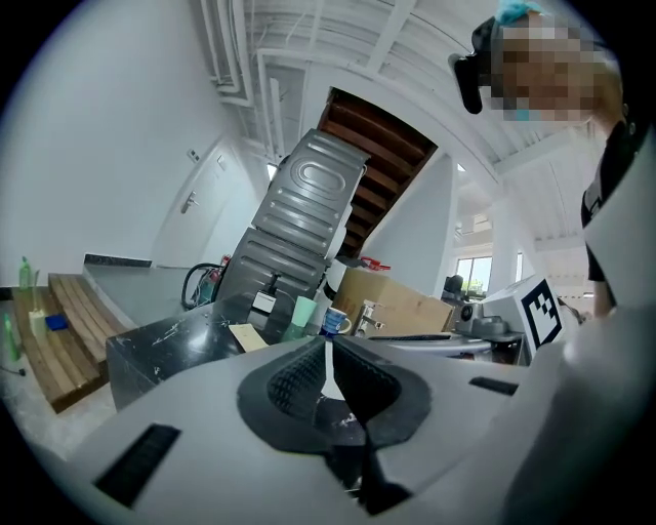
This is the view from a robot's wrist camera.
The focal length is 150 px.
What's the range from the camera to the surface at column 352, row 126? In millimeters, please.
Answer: 1334
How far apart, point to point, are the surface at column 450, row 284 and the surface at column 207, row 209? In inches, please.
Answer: 130.1
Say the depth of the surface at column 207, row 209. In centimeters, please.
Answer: 200.1
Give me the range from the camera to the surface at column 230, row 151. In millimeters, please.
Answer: 1843
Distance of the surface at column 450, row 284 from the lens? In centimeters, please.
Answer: 121.3
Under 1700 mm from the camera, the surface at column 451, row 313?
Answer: Yes.
